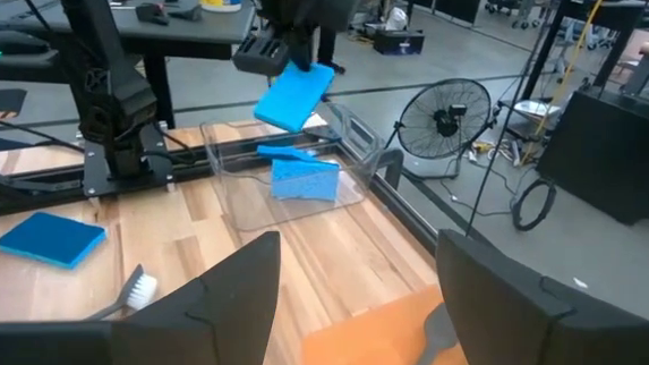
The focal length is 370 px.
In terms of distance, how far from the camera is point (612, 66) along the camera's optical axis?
2.285m

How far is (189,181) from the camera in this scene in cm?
60.8

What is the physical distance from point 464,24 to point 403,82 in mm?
2956

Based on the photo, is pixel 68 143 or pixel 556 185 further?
pixel 556 185

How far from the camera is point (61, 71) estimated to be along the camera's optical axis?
2.711 ft

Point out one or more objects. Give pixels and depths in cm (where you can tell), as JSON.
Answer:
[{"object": "clear bin", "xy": [240, 203]}, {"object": "sponge", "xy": [292, 95], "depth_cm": 45.8}]

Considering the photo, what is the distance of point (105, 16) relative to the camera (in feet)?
1.445

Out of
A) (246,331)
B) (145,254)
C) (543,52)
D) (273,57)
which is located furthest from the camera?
(543,52)

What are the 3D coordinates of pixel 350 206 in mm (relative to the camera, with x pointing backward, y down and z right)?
(-595, 40, 42)

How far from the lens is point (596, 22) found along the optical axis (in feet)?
7.260

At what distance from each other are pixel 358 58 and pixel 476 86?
2.222m

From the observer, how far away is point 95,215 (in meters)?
0.524

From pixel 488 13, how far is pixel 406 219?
664.7 cm

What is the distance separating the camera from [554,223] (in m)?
1.949

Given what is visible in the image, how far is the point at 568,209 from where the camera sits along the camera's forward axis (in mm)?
2075

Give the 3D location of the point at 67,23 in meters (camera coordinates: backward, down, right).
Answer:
(-0.800, -0.349, -0.563)

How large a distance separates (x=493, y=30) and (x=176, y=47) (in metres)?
5.815

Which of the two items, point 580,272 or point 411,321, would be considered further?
point 580,272
